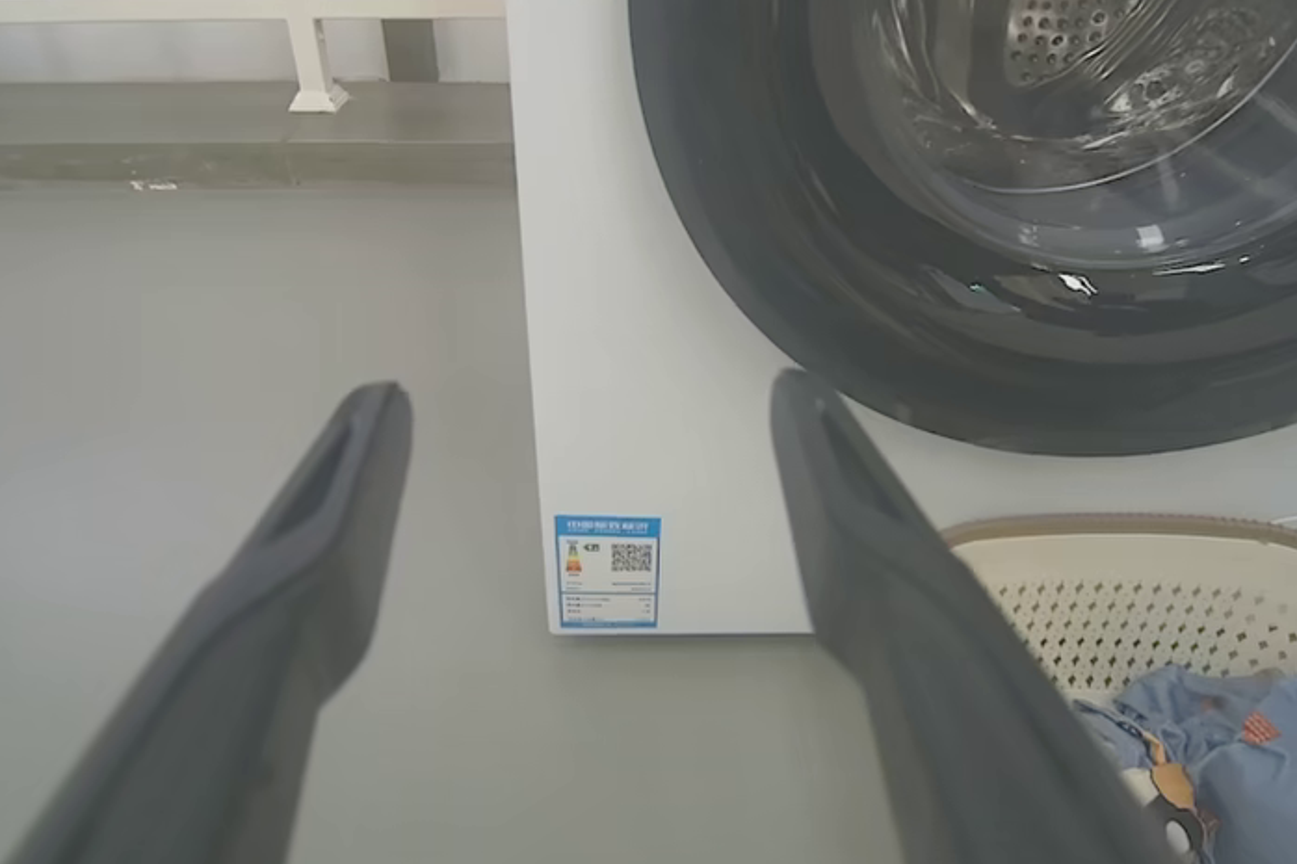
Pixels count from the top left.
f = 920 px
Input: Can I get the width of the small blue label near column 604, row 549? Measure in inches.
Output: Around 3 inches.
